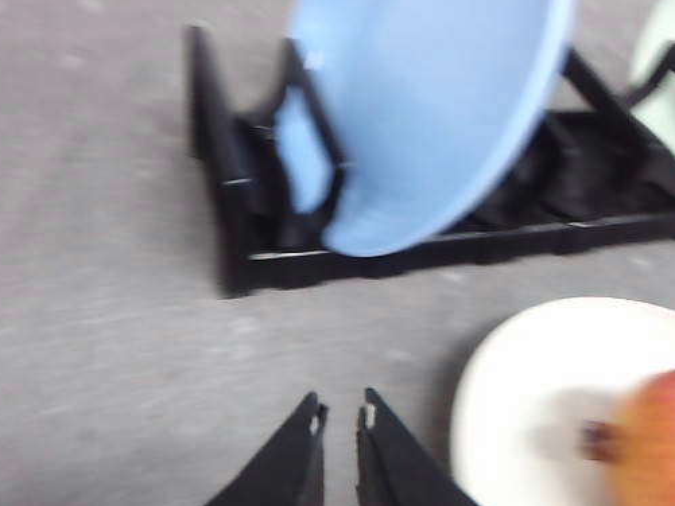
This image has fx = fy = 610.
Of the two, the point at [484, 51] and the point at [99, 49], the farther is the point at [99, 49].
Between the point at [361, 370] and the point at [627, 195], the one more in the foreground is the point at [361, 370].
The range from the camera to the plate at [540, 388] is 30.1 cm.
The distance from the camera to the point at [22, 140] is 35.9 cm.
